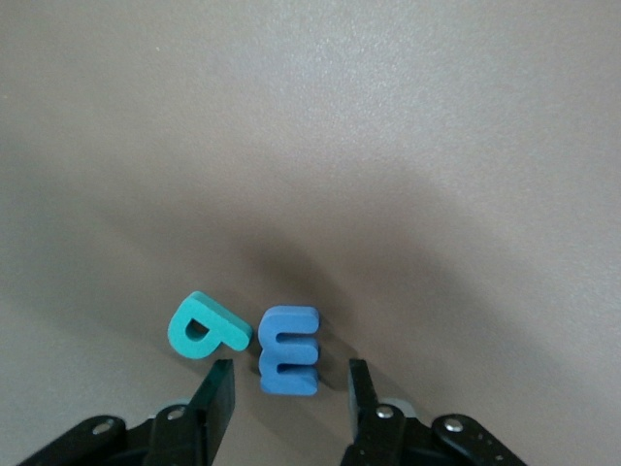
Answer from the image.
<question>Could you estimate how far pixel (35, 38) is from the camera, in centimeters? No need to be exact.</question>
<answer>The camera is 14 cm from pixel (35, 38).</answer>
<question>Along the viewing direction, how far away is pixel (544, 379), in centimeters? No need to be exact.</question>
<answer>Approximately 15 cm.</answer>
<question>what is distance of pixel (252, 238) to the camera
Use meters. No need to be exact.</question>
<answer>Pixel (252, 238) sits about 0.15 m away.</answer>
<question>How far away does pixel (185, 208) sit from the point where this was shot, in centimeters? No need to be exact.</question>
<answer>Estimated at 15 cm.</answer>
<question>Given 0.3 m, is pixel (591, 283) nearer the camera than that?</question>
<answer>Yes.</answer>
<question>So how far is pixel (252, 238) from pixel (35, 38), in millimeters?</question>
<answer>They're about 111 mm apart.</answer>
